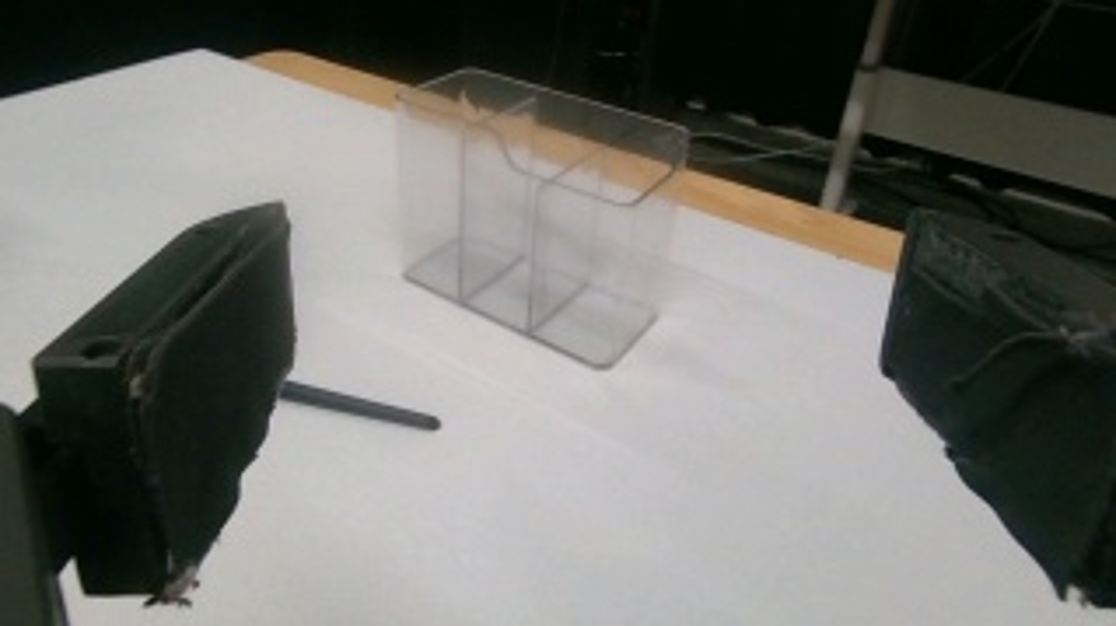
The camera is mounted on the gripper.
[INFO] the organizer real width: 5.2 in.
[INFO] camera depth of the organizer: 12.9 in.
